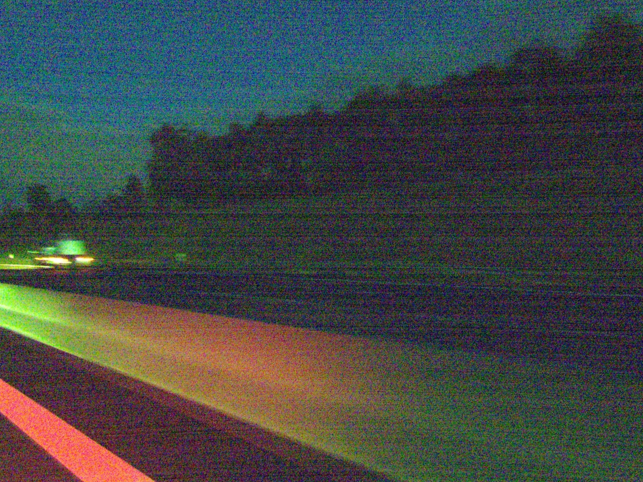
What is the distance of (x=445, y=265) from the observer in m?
22.5

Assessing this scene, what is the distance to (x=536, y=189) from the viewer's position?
29.5 m

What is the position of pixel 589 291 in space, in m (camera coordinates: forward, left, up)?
(15.44, -9.18, -1.68)

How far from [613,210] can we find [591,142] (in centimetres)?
2146

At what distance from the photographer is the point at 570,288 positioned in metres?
16.3

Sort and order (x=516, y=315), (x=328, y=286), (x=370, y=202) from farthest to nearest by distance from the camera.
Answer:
(x=370, y=202) → (x=328, y=286) → (x=516, y=315)

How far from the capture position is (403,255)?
28.7 m

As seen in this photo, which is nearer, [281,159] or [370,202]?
[370,202]

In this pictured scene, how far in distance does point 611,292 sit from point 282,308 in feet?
36.4

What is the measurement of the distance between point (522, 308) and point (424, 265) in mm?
15203

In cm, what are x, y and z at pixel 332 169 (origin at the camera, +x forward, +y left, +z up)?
(6441, -159, 973)

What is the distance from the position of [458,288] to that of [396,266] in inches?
276

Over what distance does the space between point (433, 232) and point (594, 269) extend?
1100 centimetres

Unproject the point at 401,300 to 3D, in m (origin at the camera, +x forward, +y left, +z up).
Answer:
(13.66, -2.40, -1.75)

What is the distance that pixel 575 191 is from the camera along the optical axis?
1079 inches

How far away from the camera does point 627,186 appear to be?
25609mm

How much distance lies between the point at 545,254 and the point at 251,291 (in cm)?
1486

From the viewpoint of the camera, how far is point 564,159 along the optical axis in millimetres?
44264

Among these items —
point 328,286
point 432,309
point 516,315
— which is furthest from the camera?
point 328,286

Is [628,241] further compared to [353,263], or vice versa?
[353,263]

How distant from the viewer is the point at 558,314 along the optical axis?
1034 cm

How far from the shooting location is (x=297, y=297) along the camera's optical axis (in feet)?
48.2

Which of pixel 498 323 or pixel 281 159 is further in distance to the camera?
pixel 281 159
